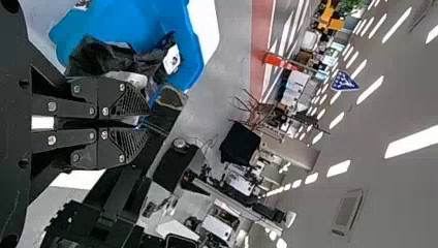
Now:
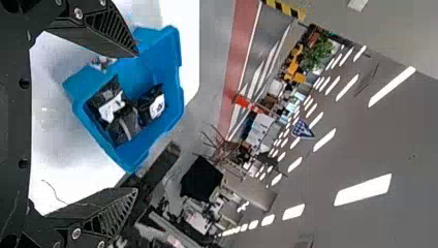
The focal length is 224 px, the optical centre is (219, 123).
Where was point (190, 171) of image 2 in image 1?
[227, 137]
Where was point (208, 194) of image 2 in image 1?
[248, 158]
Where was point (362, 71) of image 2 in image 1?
[415, 2]
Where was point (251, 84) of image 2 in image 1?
[281, 39]
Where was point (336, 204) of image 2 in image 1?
[386, 156]
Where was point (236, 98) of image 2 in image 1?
[266, 57]
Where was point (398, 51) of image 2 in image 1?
out of view
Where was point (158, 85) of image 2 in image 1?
[169, 34]
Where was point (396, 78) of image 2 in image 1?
out of view
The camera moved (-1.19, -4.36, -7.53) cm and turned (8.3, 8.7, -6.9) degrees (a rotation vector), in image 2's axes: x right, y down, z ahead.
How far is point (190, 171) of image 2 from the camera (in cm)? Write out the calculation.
Match in image 1: (227, 137)
Lens distortion: small
Without the rotation = (227, 137) rotated by (-8.3, -8.7, 6.9) degrees = (189, 169)
Disparity in y = 169 − 171 = -2 px, too small to triangulate
Estimated depth ≈ 487.3 cm
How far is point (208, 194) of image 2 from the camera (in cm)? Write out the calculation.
Match in image 1: (248, 158)
Lens distortion: small
Without the rotation = (248, 158) rotated by (-8.3, -8.7, 6.9) degrees = (208, 193)
Disparity in y = 193 − 194 = -1 px, too small to triangulate
Estimated depth ≈ 484.1 cm
